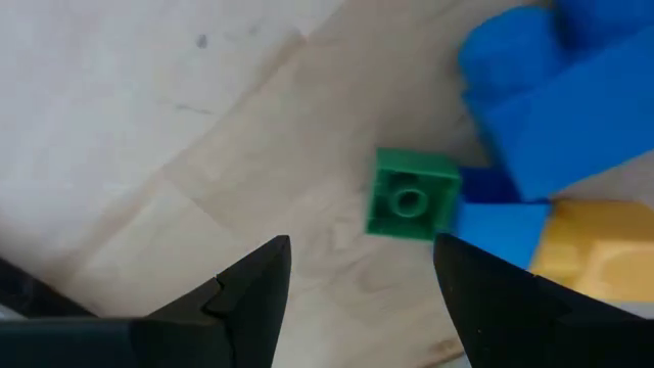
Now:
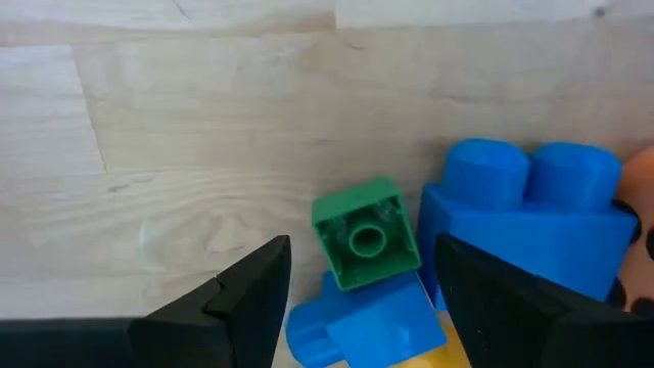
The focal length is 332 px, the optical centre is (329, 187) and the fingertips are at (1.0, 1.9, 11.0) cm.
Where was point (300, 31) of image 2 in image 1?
[283, 62]
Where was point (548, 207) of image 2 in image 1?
[598, 42]
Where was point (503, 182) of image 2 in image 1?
[533, 51]
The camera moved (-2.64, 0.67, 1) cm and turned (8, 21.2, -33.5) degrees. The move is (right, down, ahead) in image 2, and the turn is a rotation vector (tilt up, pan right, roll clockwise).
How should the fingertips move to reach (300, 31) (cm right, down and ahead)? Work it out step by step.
In image 1: (283, 62)
Lens distortion: small
Corrected for the turn = (283, 62) rotated by (-8, -21.2, 33.5) degrees = (229, 62)
Disparity in x = 229 - 300 = -71 px
Pixels from centre = 229 - 329 = -100 px
Depth = (focal length × move right - pixels from centre × move ahead) / disparity = (332 × (-2.64) - (-100) × 1) / (-71) = (-876.48 - (-100)) / (-71) = -776.48 / (-71) = 10.9 cm
Right of the camera = (x - centre x) × depth / focal length = (300 - 329) × 10.9 / 332 = -1.0 cm
Down from the camera = (y - centre y) × depth / focal length = (31 - 187) × 10.9 / 332 = -5.1 cm
Offset = (right, down, depth) - fingertips = (-1.0, -5.1, 10.9) - (1.0, 1.9, 11.0) = (-2.0, -7.0, -0.1) cm
Would the fingertips close on that exact spot? no
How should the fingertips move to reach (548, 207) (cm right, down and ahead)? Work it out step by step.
In image 1: (598, 42)
Lens distortion: small
Corrected for the turn = (598, 42) rotated by (-8, -21.2, 33.5) degrees = (452, 218)
Disparity in x = 452 - 548 = -96 px
Pixels from centre = 452 - 329 = 123 px
Depth = (focal length × move right - pixels from centre × move ahead) / disparity = (332 × (-2.64) - 123 × 1) / (-96) = (-876.48 - 123) / (-96) = -999.48 / (-96) = 10.4 cm
Right of the camera = (x - centre x) × depth / focal length = (548 - 329) × 10.4 / 332 = 6.9 cm
Down from the camera = (y - centre y) × depth / focal length = (207 - 187) × 10.4 / 332 = 0.6 cm
Offset = (right, down, depth) - fingertips = (6.9, 0.6, 10.4) - (1.0, 1.9, 11.0) = (5.9, -1.3, -0.6) cm
Would the fingertips close on that exact spot? no
